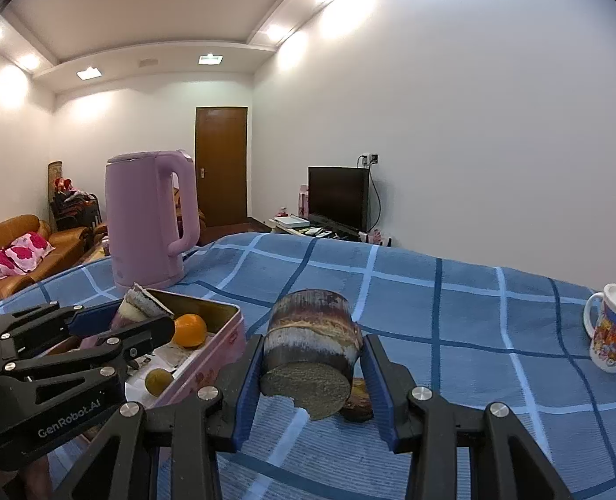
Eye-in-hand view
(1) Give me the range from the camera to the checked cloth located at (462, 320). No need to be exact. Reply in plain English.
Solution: The checked cloth located at (462, 320) appears at a camera distance of 31 cm.
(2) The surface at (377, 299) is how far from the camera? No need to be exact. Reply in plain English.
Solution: The camera sees the surface at (377, 299) at a depth of 36 cm.
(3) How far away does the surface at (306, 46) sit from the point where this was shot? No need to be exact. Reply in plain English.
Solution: The surface at (306, 46) is at a depth of 240 cm.
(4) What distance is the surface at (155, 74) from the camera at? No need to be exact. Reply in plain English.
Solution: The camera is separated from the surface at (155, 74) by 322 cm.
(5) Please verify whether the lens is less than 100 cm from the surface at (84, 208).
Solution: no
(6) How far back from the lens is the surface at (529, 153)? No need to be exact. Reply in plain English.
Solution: As far as I can tell, the surface at (529, 153) is 87 cm from the camera.
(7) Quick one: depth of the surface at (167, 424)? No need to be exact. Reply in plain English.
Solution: The depth of the surface at (167, 424) is 6 cm.
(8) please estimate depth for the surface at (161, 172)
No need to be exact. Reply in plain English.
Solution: The camera is separated from the surface at (161, 172) by 37 cm.
